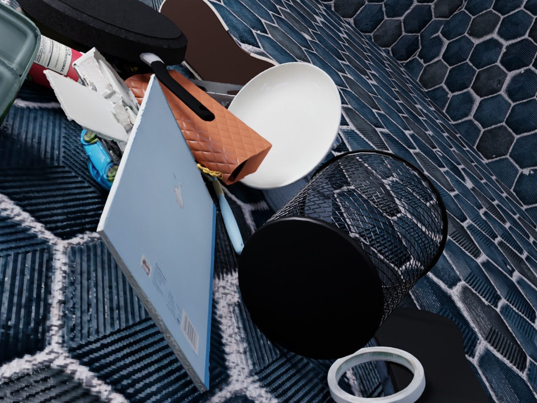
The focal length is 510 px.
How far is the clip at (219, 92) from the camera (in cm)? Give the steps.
Endpoints: (189, 79), (242, 86)
True size ≈ 8.2 cm
Size in the image = √((242 - 189)² + (86 - 79)²) = 53 px
Depth = focal length · true size / size in the image = 510 · 8.2 / 53 = 78.9 cm
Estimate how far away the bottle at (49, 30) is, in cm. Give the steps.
Endpoints: (19, 6), (90, 48)
True size ≈ 10.1 cm
Size in the image = √((90 - 19)² + (48 - 6)²) = 82 px
Depth = focal length · true size / size in the image = 510 · 10.1 / 82 = 62.8 cm
